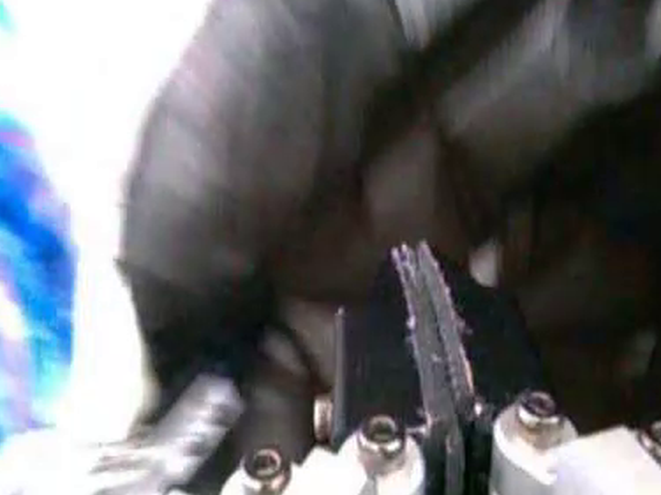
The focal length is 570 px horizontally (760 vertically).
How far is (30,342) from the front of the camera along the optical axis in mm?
560

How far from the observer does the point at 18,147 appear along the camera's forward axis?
1.882 feet

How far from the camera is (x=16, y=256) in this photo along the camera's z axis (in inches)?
22.31

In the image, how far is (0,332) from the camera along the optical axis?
1.797ft

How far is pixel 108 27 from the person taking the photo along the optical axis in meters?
0.552

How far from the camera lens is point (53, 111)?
59.9 centimetres

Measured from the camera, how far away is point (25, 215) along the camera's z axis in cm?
57.2

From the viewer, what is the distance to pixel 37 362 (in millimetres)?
559

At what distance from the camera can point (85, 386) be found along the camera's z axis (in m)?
0.585
